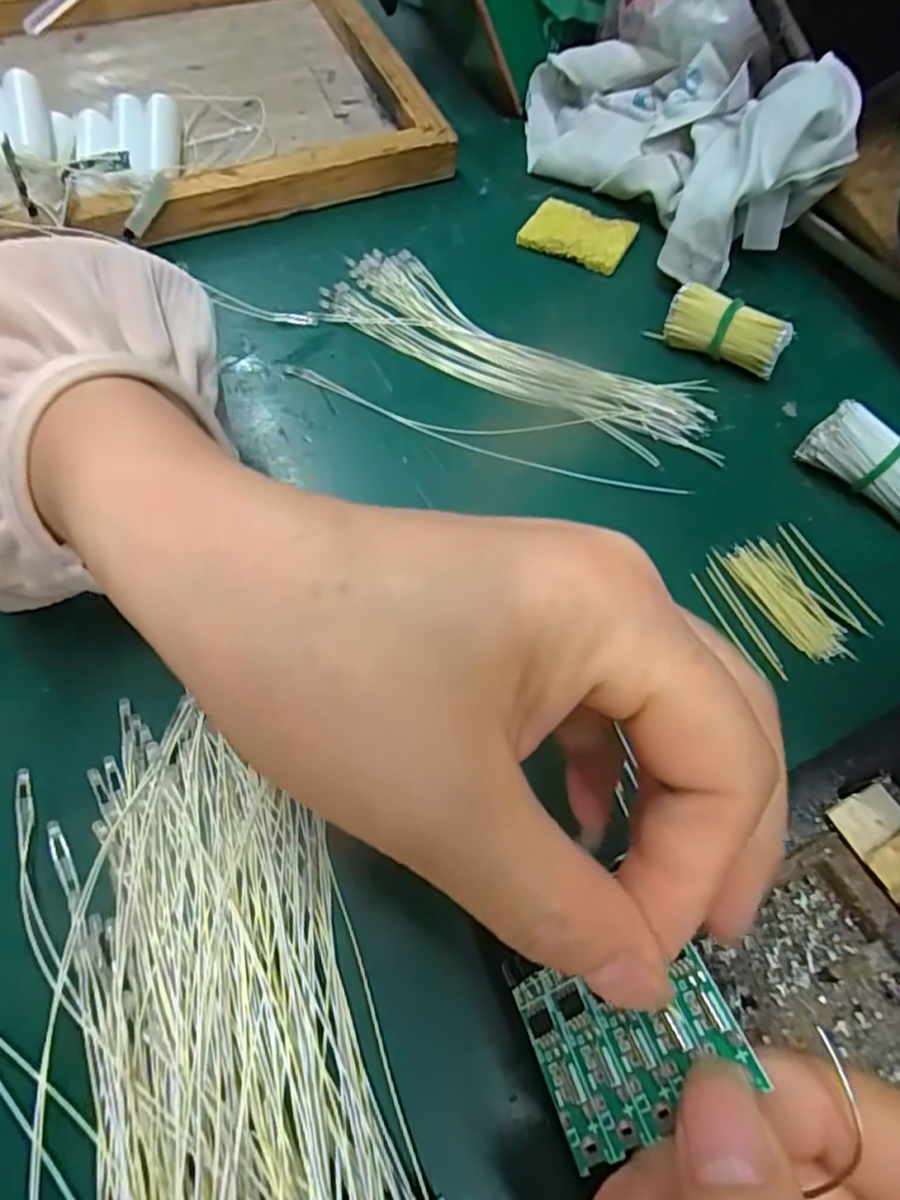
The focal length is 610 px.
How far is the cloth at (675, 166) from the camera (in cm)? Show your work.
Endpoints: (525, 153), (855, 153)
Physical size: about 17.2 cm
Size in pixels = 855 - 525 = 330 px
Depth = focal length * physical size / size in pixels = 610 * 17.2 / 330 = 31.8 cm
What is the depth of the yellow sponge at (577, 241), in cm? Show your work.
Endpoints: (529, 217), (627, 251)
Physical size: about 5.5 cm
Size in pixels = sqrt((627 - 529)^2 + (251 - 217)^2) = 104 px
Depth = focal length * physical size / size in pixels = 610 * 5.5 / 104 = 32.3 cm
